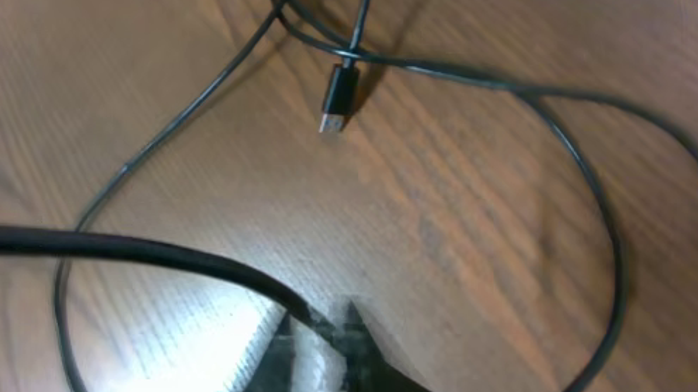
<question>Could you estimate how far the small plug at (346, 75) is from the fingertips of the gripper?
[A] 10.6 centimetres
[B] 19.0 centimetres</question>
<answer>B</answer>
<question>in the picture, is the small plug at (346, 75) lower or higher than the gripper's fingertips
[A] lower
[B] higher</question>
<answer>B</answer>
